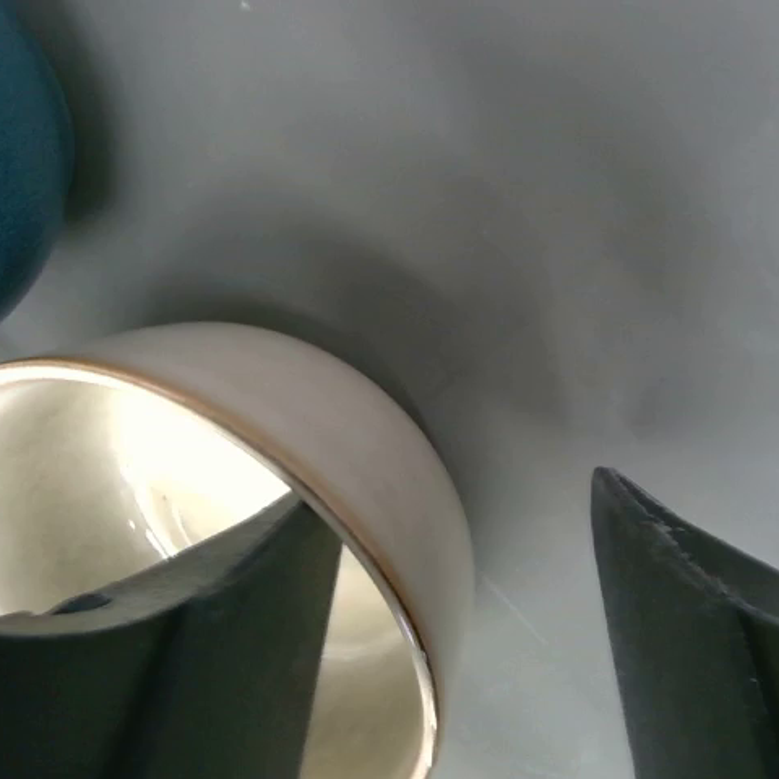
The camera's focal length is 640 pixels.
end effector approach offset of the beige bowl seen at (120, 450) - 2.9 cm
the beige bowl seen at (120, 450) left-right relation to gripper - Left
